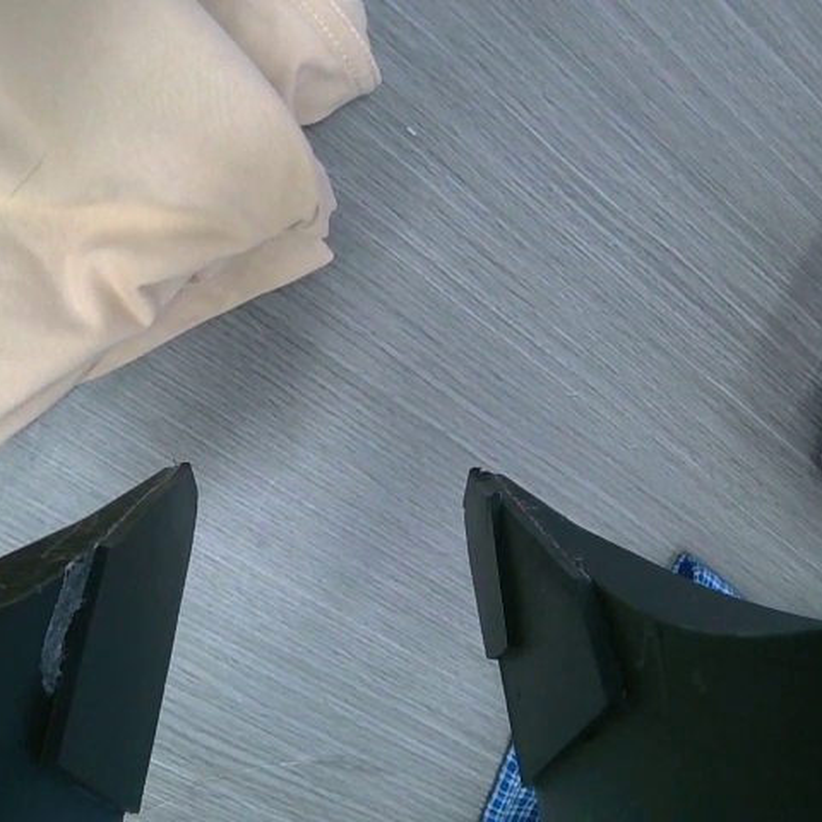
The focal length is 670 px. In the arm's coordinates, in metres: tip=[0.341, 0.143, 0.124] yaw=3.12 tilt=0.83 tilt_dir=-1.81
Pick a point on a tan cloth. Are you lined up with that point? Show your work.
Tan cloth: pixel (43, 187)
Where the gripper would land, going straight down: (270, 437)
Error right in the image ≈ -0.071 m
Error up in the image ≈ 0.077 m
Image right, in the arm's axes = (cos(yaw), sin(yaw)) = (cos(3.12), sin(3.12)) = (-1.000, 0.022)
Image up, in the arm's axes = (-sin(yaw), cos(yaw)) = (-0.022, -1.000)
Move = error right * image right + error up * image up = -0.071 * (-1.000, 0.022) + 0.077 * (-0.022, -1.000) = (0.069, -0.079) m
Target = tip + move = (0.341, 0.143) + (0.069, -0.079) = (0.410, 0.064) m
Distance to move = sqrt(0.069^2 + (-0.079)^2) = 0.105 m
Lined up (within 0.02 m)? 0.105 >= 0.02, so no
